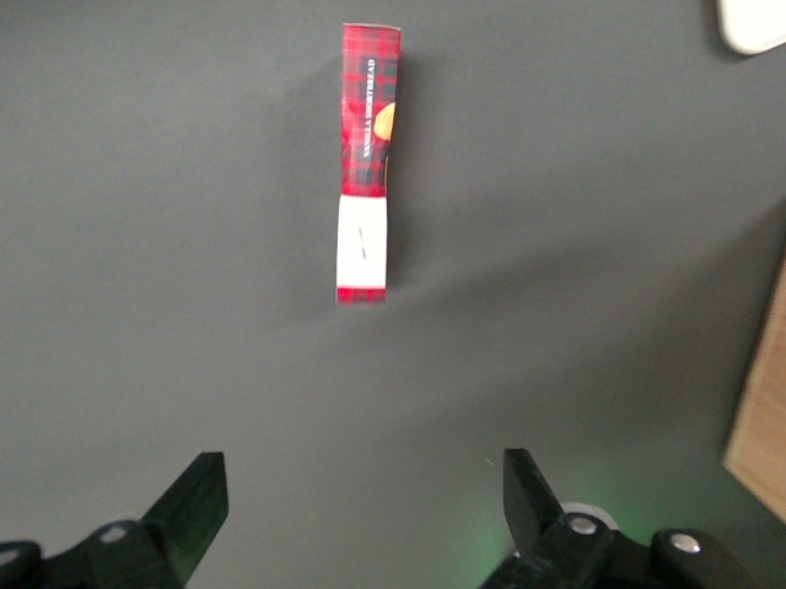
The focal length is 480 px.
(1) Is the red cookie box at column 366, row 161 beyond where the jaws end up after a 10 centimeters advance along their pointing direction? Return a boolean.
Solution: True
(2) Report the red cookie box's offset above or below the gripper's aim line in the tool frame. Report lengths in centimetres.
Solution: Up 12.4 centimeters.
